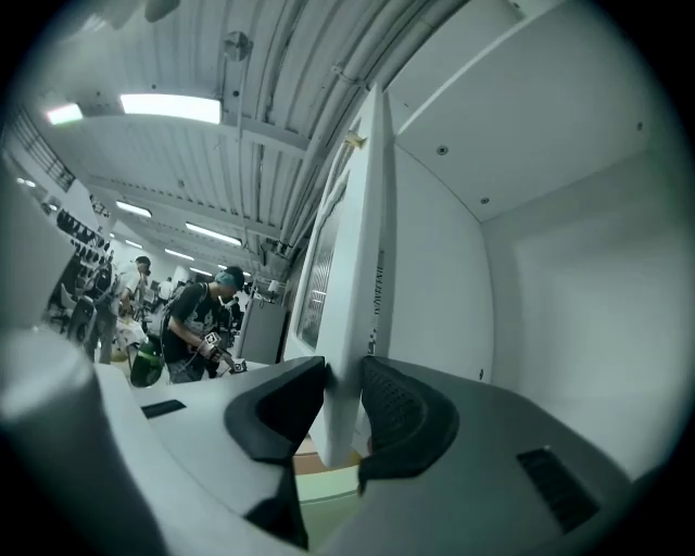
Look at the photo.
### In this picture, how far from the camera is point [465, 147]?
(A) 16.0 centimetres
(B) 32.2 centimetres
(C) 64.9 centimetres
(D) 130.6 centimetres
(A)

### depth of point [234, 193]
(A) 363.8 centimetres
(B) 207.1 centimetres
(B)

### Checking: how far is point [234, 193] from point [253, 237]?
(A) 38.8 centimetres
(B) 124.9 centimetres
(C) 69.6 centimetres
(B)

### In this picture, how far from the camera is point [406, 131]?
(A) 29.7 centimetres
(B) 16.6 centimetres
(B)

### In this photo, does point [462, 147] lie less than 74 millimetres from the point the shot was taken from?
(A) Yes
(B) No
(B)

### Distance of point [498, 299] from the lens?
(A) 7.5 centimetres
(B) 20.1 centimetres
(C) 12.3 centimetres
(B)

